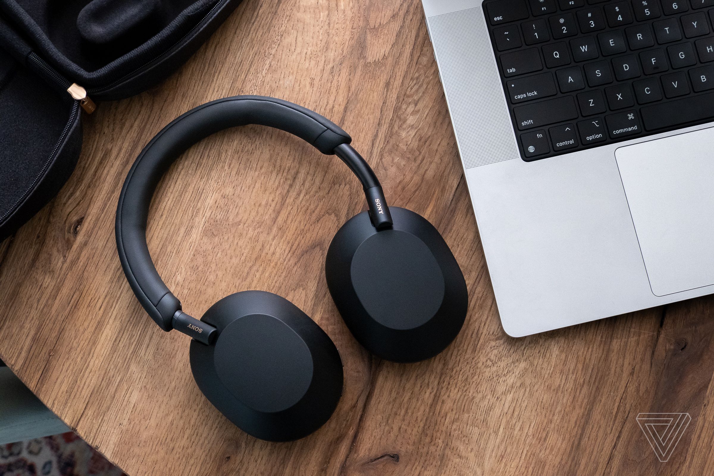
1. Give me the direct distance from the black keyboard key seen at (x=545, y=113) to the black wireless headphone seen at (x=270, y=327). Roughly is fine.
approx. 229 mm
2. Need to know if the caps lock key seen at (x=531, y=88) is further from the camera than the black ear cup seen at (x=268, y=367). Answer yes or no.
yes
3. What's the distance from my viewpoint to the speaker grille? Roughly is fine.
approx. 423 mm
